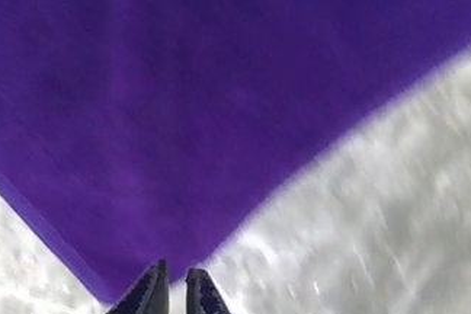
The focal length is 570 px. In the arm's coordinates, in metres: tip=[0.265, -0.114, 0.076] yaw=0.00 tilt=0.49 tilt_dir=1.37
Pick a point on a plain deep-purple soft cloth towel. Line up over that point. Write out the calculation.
Plain deep-purple soft cloth towel: pixel (138, 39)
Where the gripper would land: (167, 189)
Error right in the picture ≈ -0.008 m
Error up in the picture ≈ 0.054 m
Picture right, in the arm's axes = (cos(yaw), sin(yaw)) = (cos(0.00), sin(0.00)) = (1.000, 0.000)
Picture up, in the arm's axes = (-sin(yaw), cos(yaw)) = (0.000, 1.000)
Move = error right · picture right + error up · picture up = -0.008 · (1.000, 0.000) + 0.054 · (0.000, 1.000) = (-0.008, 0.054) m
Goal = tip + move = (0.265, -0.114) + (-0.008, 0.054) = (0.257, -0.060) m
Length of the move = √((-0.008)² + 0.054²) = 0.055 m
Lined up before moving (within 0.02 m)? 0.055 ≥ 0.02, so no
